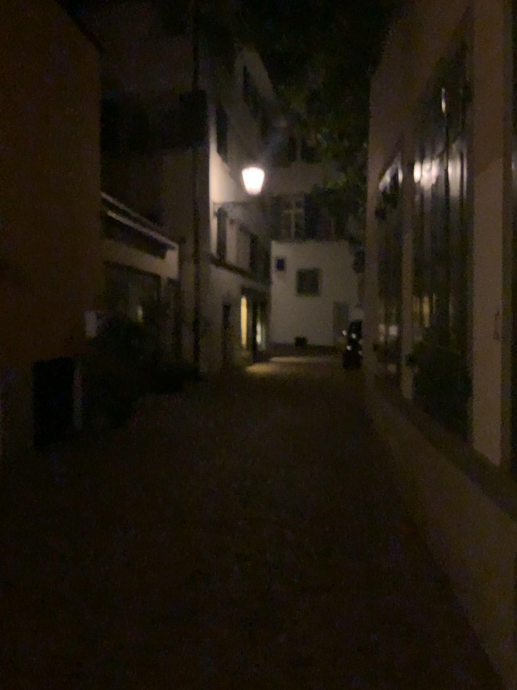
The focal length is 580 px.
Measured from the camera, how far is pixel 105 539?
3969 mm

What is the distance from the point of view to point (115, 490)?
497 centimetres

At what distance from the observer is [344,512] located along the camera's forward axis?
14.8 feet

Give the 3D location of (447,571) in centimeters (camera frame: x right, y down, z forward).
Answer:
(107, 132, 331)

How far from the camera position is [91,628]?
2.89 meters

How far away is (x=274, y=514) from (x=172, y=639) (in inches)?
69.4

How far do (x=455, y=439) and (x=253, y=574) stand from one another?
1.42m

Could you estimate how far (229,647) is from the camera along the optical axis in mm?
2709

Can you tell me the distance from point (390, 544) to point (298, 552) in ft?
2.01

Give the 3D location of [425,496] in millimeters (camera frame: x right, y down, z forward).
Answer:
(1161, 1094, 4031)

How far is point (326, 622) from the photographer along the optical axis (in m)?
2.90

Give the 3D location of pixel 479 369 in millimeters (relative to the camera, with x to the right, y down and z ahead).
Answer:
(1076, 154, 2828)

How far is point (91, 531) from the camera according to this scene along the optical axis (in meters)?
4.10

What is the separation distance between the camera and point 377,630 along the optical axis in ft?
9.24

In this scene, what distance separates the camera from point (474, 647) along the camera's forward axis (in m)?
2.65
